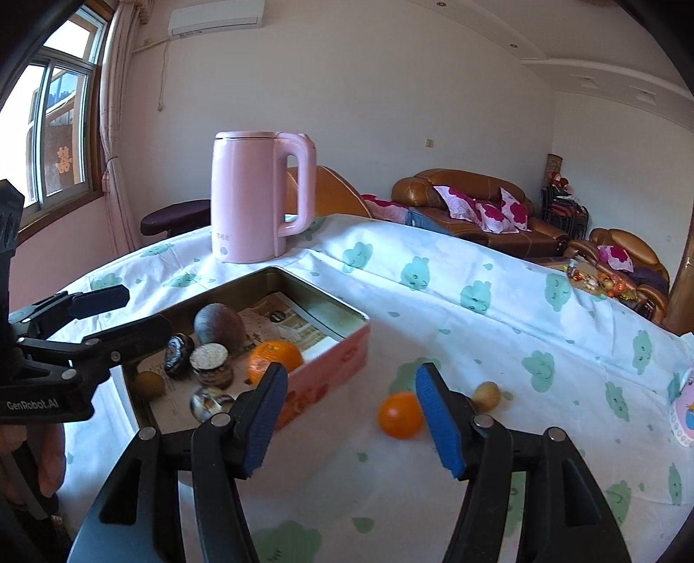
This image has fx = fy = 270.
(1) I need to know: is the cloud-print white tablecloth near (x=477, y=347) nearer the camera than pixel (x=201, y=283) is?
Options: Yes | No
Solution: Yes
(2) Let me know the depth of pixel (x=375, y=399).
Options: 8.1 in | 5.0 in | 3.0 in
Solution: 8.1 in
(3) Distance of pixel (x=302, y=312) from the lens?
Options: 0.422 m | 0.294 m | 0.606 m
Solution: 0.294 m
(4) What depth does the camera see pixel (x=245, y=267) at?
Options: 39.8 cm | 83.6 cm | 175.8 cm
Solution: 39.8 cm
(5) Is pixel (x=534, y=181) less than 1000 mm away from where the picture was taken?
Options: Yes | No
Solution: No
